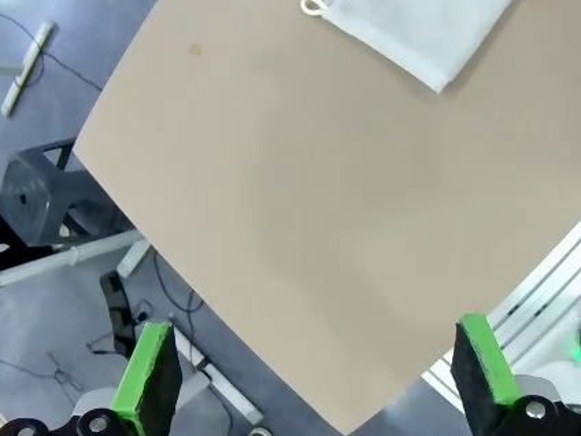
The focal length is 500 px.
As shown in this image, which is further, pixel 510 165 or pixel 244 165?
pixel 244 165

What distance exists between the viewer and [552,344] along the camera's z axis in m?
0.64

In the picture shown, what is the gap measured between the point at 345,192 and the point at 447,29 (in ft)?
0.73

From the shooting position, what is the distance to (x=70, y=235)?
1803mm

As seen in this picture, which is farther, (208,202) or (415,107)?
(208,202)

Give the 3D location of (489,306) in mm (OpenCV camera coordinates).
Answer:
(229, 104, 538)

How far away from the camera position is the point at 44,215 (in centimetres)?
147.9

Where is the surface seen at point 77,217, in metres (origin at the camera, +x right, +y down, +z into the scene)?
(-0.873, 0.003, 1.917)

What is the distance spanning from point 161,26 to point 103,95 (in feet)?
0.47

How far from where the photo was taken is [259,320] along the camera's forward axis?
0.66 metres

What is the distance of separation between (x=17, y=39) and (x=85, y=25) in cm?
48.9

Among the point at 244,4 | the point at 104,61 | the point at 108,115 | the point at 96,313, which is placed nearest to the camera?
the point at 244,4

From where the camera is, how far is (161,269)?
184.3 cm

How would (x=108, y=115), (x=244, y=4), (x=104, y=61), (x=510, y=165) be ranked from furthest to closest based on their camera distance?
1. (x=104, y=61)
2. (x=108, y=115)
3. (x=244, y=4)
4. (x=510, y=165)

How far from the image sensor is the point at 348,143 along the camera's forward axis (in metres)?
0.57

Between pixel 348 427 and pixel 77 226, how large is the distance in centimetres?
156.5

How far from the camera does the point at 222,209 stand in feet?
2.14

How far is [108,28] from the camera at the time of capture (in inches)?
69.62

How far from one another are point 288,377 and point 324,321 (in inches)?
4.01

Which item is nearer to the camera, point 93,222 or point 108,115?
point 108,115

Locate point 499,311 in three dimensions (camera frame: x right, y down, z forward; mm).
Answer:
(301, 138, 670)

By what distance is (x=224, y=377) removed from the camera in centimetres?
178.9

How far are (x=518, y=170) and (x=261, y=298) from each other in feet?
1.18
